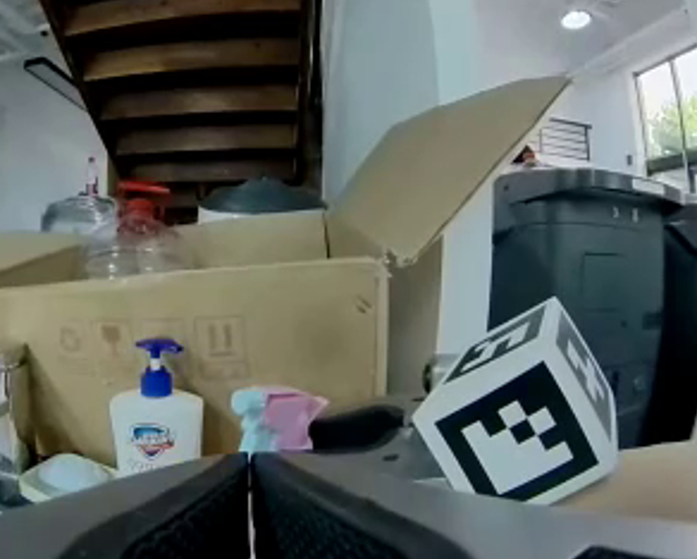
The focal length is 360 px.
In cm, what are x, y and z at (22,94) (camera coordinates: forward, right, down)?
(211.5, -274.2, -170.5)

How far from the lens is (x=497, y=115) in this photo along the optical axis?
0.406 m

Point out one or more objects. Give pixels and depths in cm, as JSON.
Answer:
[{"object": "spray bottle", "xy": [278, 416], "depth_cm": 22.4}]

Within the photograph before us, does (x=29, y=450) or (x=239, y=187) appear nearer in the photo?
(x=29, y=450)

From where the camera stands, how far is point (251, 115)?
1.936 m

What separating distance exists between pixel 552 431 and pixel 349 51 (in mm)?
1667

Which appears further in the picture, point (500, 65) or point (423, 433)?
point (500, 65)

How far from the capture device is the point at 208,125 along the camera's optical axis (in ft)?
6.561

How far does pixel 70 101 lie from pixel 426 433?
364.1cm

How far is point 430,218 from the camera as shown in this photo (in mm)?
369

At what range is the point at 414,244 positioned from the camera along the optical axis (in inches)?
14.01

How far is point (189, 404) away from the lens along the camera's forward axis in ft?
1.013

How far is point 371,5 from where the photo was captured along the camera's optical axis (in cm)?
102.7

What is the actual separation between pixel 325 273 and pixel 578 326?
681mm

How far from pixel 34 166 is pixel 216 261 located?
311.5 cm

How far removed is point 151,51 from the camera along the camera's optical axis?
1.480m

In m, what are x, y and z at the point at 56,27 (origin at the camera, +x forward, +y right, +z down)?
(1.121, -1.288, -1.236)

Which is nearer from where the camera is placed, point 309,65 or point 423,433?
point 423,433
